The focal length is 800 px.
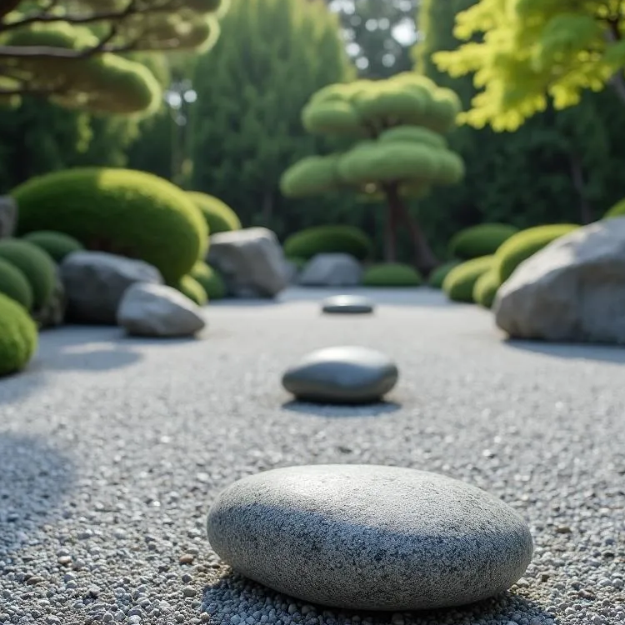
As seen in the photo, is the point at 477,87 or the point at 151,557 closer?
the point at 151,557

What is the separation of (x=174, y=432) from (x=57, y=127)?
603 inches

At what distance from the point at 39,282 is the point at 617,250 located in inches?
210

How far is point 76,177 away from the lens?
997 cm

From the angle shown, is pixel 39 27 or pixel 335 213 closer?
pixel 39 27

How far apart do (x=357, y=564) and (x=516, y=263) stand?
318 inches

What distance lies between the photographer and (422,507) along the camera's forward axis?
6.69 ft

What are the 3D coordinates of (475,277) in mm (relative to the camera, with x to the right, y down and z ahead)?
(2466, -536, 11988)

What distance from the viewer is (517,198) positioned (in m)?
19.5

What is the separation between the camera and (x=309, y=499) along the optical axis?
207 cm

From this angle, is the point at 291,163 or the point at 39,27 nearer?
the point at 39,27

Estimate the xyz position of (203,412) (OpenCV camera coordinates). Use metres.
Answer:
(-0.58, 0.53, 4.26)

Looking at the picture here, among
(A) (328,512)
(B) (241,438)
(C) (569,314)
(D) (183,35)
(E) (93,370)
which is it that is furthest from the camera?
(D) (183,35)

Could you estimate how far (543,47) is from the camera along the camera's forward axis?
29.2ft

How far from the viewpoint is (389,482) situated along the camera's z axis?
2181 millimetres

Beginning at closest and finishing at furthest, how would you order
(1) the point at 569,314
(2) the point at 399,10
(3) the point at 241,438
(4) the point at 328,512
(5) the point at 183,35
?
(4) the point at 328,512
(3) the point at 241,438
(1) the point at 569,314
(5) the point at 183,35
(2) the point at 399,10

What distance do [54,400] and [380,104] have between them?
14617 millimetres

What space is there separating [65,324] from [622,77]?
40.7 ft

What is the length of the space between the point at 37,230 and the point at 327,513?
8.67 m

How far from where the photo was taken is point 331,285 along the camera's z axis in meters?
17.3

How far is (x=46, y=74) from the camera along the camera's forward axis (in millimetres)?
10554

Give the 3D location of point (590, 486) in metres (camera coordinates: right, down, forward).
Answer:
(1.05, 0.66, 2.99)

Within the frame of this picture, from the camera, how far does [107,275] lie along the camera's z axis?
28.2ft
